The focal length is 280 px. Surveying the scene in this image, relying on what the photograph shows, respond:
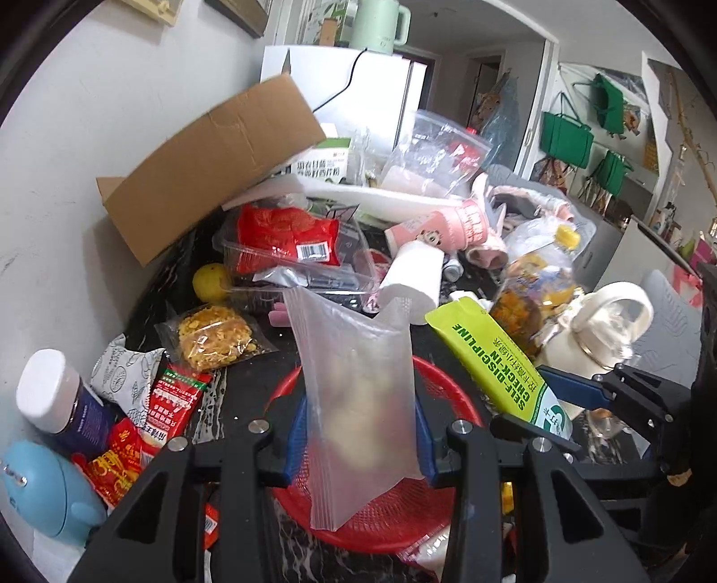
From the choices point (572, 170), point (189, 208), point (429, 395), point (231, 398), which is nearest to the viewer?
point (429, 395)

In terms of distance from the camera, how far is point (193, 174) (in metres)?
0.20

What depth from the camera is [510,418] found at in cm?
11.5

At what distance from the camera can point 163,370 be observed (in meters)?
0.24

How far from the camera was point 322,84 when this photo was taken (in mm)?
618

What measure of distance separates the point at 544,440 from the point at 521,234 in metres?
0.54

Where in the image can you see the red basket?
(453, 395)

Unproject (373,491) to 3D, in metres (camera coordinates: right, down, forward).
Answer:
(0.007, 0.081, 0.099)

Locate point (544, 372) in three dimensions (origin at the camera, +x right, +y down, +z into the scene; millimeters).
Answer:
(120, 44, 144)

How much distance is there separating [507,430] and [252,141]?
0.29m

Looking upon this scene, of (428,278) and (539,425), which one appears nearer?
(539,425)

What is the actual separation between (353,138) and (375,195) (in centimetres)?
25.8

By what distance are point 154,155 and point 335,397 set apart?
0.26 metres

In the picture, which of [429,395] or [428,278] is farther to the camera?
[428,278]

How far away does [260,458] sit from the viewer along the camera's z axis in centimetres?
6.7

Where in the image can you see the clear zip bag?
[358,385]

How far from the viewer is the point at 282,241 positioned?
339 millimetres

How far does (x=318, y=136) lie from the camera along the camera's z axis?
232 millimetres

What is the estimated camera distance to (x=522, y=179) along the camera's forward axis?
2.165 ft
